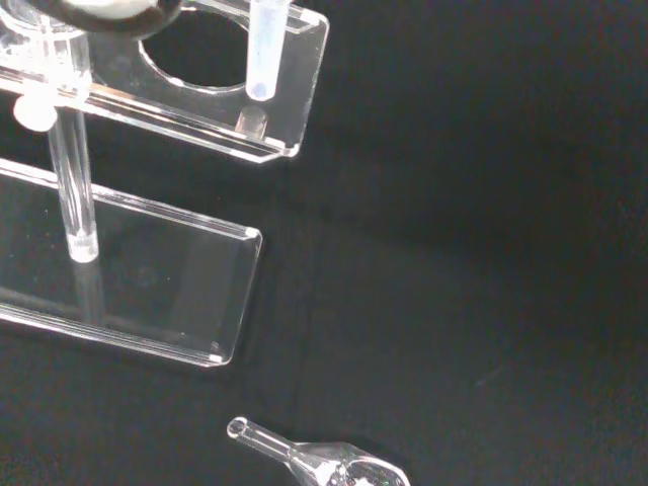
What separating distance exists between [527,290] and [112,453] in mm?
294

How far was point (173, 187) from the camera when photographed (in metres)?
0.416

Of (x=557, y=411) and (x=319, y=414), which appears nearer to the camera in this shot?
(x=319, y=414)

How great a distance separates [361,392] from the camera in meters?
0.375

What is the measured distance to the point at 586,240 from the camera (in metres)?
0.490

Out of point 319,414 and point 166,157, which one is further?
point 166,157

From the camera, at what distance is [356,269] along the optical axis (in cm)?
41.9

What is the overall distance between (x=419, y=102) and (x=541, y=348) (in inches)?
8.86

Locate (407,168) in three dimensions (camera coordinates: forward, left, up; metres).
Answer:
(0.480, -0.063, 0.059)

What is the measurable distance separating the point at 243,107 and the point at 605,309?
349mm

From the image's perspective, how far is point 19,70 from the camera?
0.206 metres

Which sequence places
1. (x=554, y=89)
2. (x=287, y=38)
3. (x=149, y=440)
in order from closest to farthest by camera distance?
(x=287, y=38) → (x=149, y=440) → (x=554, y=89)

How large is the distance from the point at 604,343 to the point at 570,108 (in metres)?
0.235

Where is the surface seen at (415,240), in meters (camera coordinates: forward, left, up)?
(0.446, -0.064, 0.003)

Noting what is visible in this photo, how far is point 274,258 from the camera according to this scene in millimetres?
407

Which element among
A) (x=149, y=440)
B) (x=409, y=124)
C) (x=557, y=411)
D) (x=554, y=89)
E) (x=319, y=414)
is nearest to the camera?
(x=149, y=440)

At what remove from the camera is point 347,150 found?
18.66 inches

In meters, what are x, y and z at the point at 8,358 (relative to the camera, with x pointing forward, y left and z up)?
(0.333, 0.170, -0.061)

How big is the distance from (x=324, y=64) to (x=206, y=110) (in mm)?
324

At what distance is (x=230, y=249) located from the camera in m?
0.400

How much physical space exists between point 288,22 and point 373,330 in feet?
0.700

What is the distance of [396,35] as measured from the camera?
56.0cm

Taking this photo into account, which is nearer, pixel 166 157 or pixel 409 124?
pixel 166 157
